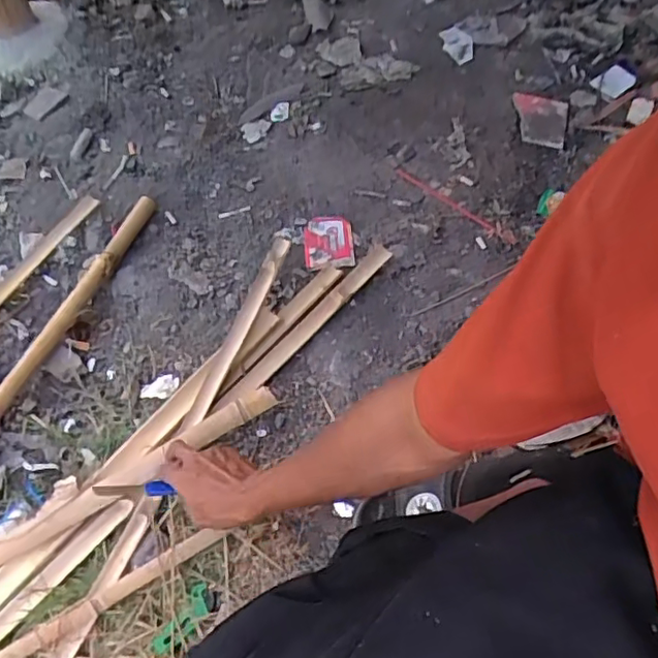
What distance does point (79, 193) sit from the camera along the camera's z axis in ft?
3.46

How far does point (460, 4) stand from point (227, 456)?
3.702 feet

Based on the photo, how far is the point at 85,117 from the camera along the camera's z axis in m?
1.18

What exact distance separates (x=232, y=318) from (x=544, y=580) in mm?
585

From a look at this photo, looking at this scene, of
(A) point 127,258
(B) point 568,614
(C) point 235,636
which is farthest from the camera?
(A) point 127,258

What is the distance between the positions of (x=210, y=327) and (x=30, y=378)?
0.27m

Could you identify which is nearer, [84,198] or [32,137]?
[84,198]

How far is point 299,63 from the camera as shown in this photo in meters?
1.22

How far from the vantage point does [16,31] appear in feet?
4.49

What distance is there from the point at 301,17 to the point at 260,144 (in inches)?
15.74

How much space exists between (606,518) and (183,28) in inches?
53.78

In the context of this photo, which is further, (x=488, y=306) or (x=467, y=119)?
(x=467, y=119)

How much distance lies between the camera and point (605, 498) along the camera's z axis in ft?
1.29

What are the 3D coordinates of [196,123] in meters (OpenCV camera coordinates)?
(-0.250, -0.388, 1.135)

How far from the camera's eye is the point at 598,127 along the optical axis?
1.11m

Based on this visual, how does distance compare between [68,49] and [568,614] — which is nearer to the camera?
[568,614]

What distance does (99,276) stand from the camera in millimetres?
920

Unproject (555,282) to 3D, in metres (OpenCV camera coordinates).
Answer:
(0.105, -0.022, 0.281)

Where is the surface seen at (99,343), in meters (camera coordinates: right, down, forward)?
(-0.332, 0.021, 0.873)

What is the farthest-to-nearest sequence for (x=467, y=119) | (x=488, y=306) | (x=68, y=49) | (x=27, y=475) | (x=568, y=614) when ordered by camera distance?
(x=68, y=49), (x=467, y=119), (x=27, y=475), (x=568, y=614), (x=488, y=306)

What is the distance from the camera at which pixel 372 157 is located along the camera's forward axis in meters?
1.05

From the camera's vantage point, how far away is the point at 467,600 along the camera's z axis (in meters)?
0.38

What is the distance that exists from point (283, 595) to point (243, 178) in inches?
30.02
